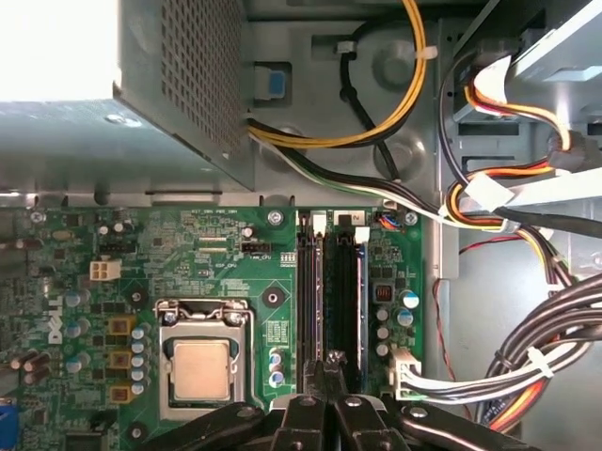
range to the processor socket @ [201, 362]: 19.7 cm
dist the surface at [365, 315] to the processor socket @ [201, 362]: 9.0 cm
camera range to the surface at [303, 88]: 21.3 cm
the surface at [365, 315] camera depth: 18.3 cm
